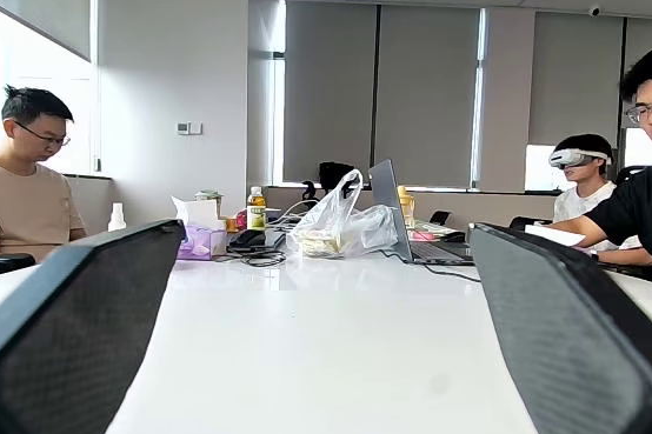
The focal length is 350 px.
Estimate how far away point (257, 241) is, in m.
0.884
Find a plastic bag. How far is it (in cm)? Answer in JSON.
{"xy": [330, 232], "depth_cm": 86.0}
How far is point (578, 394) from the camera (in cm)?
5.6
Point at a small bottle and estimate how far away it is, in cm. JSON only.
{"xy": [257, 202], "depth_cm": 109.2}
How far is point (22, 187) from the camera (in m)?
1.238
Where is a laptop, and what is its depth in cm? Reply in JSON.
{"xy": [447, 254], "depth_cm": 86.7}
